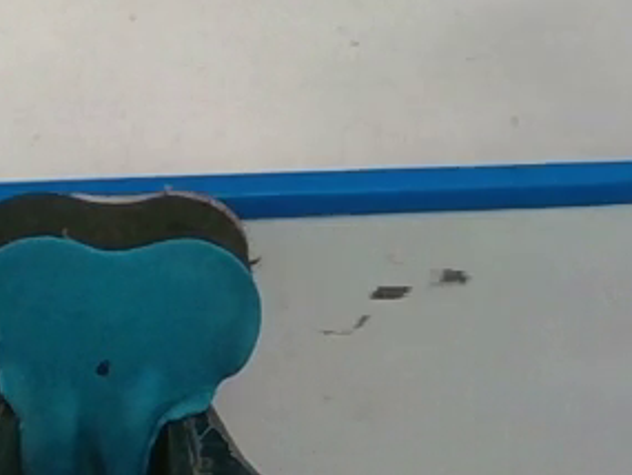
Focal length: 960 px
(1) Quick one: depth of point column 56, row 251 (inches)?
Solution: 4.3
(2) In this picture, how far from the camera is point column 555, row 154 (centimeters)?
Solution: 47.7
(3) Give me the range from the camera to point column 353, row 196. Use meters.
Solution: 0.148
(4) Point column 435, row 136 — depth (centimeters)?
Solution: 44.5
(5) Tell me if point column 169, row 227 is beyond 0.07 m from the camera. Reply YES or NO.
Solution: YES
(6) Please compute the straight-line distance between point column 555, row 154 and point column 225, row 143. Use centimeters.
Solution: 17.0
